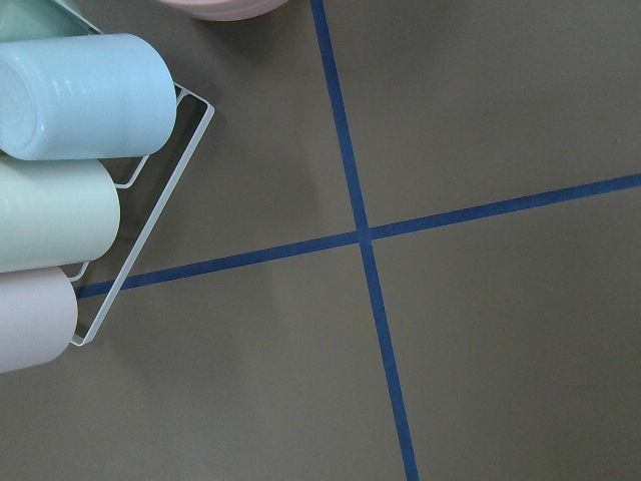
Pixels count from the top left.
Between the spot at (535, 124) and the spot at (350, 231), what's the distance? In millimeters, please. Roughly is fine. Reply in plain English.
I'd say 168 mm.
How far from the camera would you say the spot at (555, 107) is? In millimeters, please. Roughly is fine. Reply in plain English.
About 365 mm from the camera.
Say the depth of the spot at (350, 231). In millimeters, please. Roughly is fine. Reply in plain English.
380 mm from the camera.
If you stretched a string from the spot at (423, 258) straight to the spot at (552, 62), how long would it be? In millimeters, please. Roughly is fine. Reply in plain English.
About 183 mm apart.
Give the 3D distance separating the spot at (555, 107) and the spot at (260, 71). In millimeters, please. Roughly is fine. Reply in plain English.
My estimate is 236 mm.
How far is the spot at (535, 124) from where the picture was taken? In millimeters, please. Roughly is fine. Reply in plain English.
About 366 mm.
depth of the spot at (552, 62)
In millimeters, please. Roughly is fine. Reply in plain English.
About 363 mm from the camera.
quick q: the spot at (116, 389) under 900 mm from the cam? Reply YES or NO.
YES
